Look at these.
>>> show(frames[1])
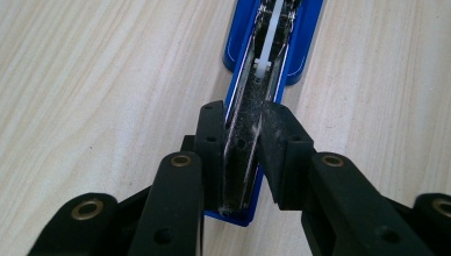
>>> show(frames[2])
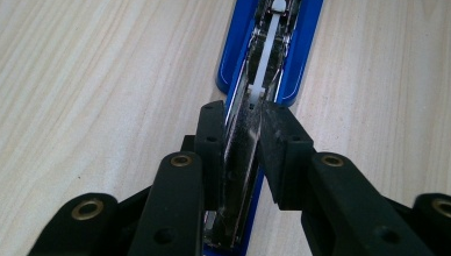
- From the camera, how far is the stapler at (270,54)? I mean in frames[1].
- Roughly 12.5 centimeters.
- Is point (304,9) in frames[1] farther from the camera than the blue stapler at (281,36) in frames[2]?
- Yes.
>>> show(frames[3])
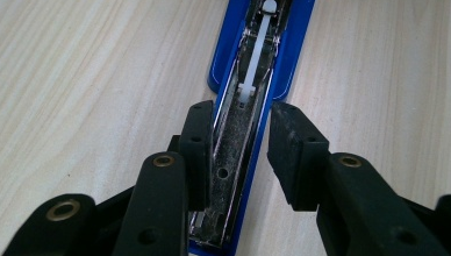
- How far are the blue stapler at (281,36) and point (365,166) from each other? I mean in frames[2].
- Roughly 8.7 centimeters.
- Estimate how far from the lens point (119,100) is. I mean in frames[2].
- Roughly 15.0 centimeters.
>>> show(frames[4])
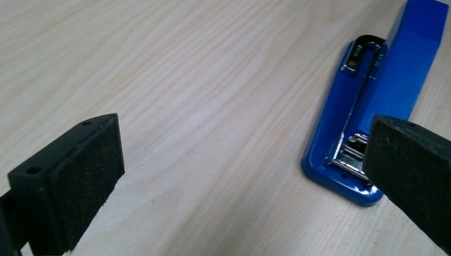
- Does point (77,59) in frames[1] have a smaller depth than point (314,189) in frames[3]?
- No.
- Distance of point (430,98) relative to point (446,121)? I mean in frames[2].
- Roughly 1.7 centimeters.
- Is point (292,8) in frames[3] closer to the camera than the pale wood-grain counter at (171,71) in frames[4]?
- Yes.
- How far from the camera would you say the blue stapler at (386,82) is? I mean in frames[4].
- Roughly 14.6 centimeters.
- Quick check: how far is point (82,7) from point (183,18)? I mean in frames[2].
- Roughly 7.1 centimeters.
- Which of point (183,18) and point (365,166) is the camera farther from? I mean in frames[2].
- Point (183,18).
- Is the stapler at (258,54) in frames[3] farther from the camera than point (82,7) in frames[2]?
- No.
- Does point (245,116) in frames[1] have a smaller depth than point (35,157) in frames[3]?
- Yes.
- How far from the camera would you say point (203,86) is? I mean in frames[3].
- Roughly 15.5 centimeters.
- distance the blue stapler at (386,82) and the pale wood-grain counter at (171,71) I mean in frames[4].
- Roughly 14.3 centimeters.
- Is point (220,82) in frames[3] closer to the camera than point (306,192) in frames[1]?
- No.
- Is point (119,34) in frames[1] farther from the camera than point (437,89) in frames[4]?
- No.
